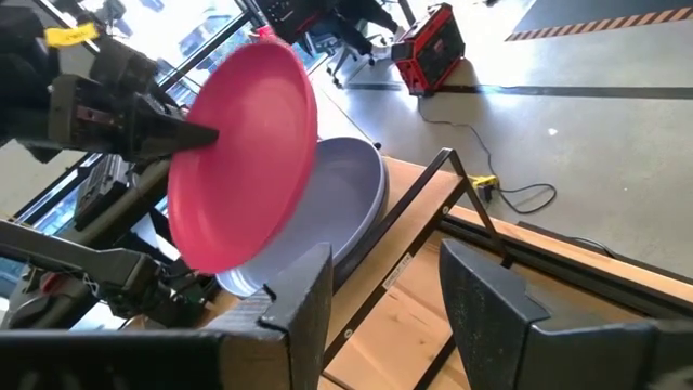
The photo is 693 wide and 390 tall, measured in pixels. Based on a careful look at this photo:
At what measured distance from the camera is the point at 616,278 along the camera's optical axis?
31.3cm

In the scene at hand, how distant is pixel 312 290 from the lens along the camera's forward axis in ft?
0.242

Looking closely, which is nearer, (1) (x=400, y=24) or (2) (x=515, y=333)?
(2) (x=515, y=333)

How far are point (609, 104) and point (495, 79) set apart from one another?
2.404ft

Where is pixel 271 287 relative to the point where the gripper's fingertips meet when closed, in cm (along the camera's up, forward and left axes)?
(-0.1, -3.5, 2.8)

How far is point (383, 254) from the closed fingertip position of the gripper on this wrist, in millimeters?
186

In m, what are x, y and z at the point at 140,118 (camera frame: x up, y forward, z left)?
(0.073, 0.326, 0.200)

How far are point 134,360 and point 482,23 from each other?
10.809ft

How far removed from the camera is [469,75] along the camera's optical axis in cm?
240.1

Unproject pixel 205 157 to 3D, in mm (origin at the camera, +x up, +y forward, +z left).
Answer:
(39, 357, 151)

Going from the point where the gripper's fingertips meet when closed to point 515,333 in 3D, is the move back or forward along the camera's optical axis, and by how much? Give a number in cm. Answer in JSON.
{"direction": "back", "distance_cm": 4.5}

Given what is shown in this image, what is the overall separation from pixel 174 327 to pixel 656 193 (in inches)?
60.72

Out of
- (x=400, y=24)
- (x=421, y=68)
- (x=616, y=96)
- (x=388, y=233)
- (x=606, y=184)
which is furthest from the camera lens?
(x=400, y=24)

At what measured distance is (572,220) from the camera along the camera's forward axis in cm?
132.5

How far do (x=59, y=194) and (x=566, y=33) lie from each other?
3761mm

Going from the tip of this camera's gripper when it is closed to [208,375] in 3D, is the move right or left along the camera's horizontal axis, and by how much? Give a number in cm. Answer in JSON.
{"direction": "left", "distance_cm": 2.6}

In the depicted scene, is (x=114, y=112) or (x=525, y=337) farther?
(x=114, y=112)

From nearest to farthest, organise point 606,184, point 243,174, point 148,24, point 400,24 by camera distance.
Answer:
point 243,174 → point 606,184 → point 148,24 → point 400,24

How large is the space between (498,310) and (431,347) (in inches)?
13.52

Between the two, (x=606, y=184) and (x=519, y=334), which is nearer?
(x=519, y=334)

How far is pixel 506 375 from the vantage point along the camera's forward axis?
0.068 m

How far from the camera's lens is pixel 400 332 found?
40.9 centimetres

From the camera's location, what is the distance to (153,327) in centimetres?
62.4

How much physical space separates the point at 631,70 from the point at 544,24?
87.6cm

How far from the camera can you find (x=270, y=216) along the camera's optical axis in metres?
0.281

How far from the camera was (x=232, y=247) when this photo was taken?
29.1 cm

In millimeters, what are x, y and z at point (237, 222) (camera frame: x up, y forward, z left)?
(-23, 309, 102)
